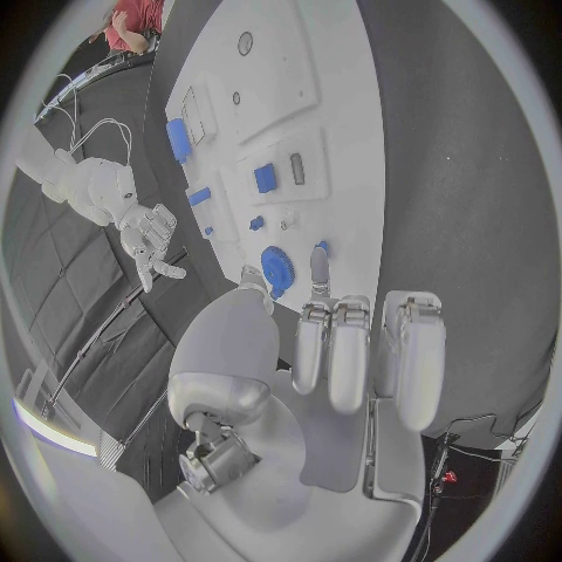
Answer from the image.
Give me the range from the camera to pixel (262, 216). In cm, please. ~21 cm
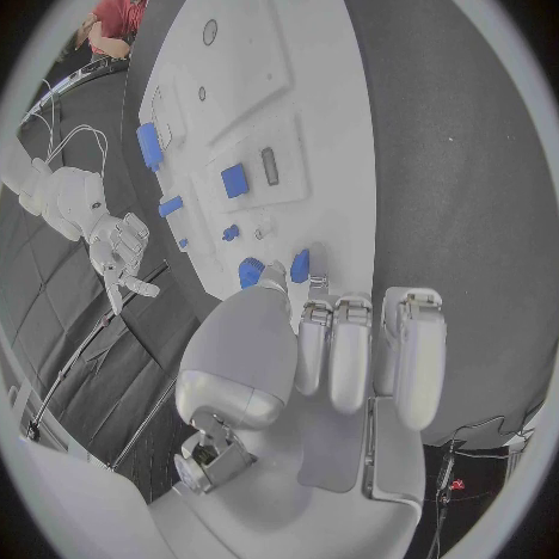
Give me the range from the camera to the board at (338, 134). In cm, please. ~9 cm
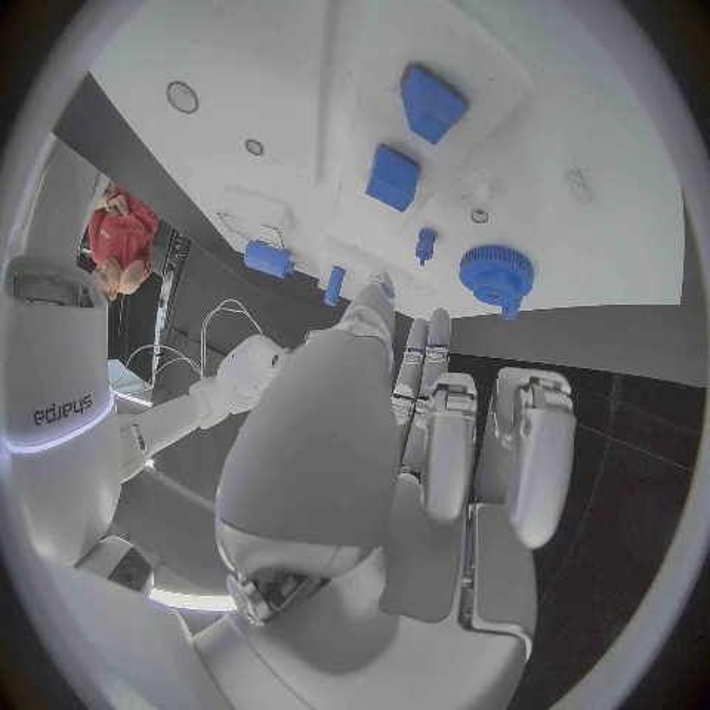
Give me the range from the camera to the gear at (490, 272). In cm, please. ~13 cm
